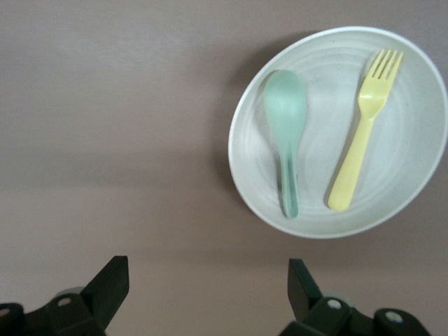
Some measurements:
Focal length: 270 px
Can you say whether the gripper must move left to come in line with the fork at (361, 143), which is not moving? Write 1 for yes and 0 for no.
0
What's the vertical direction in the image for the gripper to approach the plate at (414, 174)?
Up
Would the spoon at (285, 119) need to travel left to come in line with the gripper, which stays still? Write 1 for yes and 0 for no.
1
